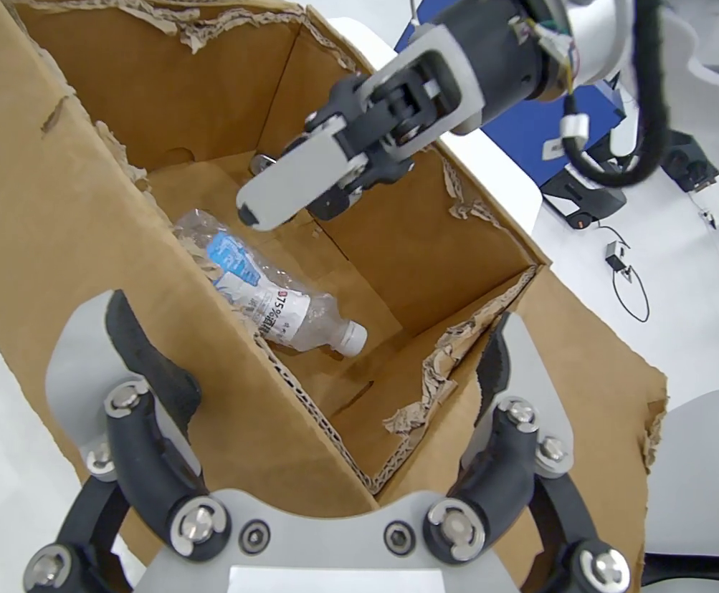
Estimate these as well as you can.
The spot at pixel (697, 344) has a depth from the camera of 269.5 cm.
Taking depth into account, the spot at pixel (439, 326) and the spot at pixel (593, 249) are 273.6 cm apart.
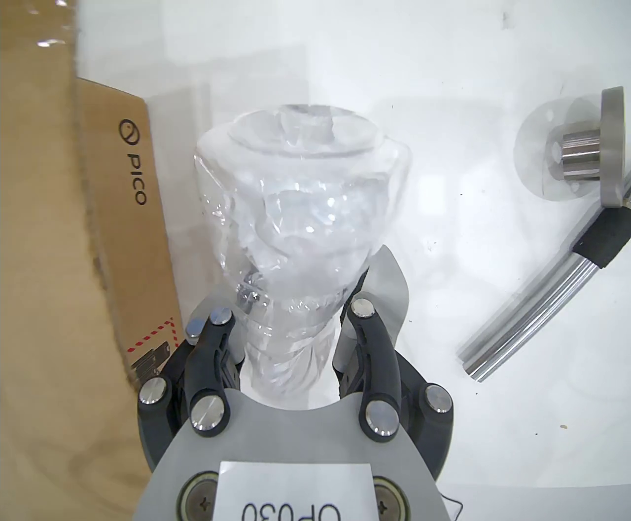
The spot at pixel (480, 75) has a depth from the camera of 11.8 cm.
Taking depth into account, the spot at pixel (438, 434) and the spot at pixel (480, 75) are 17.2 cm apart.
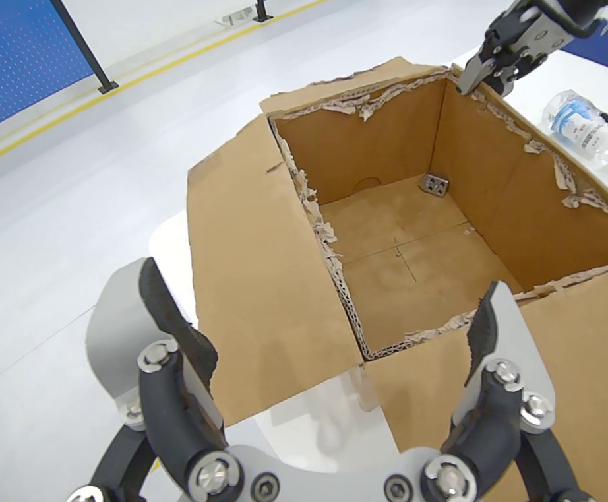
The spot at pixel (593, 160) has a depth from the camera of 47.1 cm.
Taking depth into account, the spot at pixel (570, 136) and the spot at pixel (593, 160) are 5.4 cm apart.
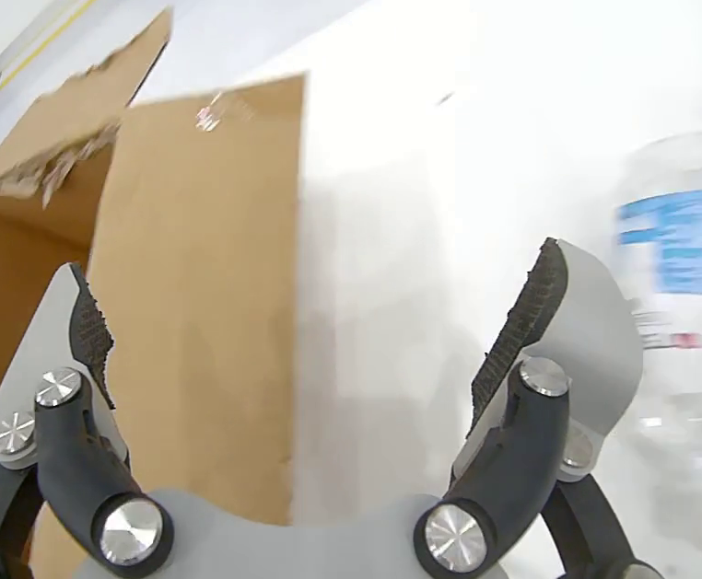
The spot at pixel (575, 156) has a depth from the camera of 28.1 cm.
Taking depth into account, the spot at pixel (625, 71) and the spot at pixel (248, 182) are 25.4 cm apart.
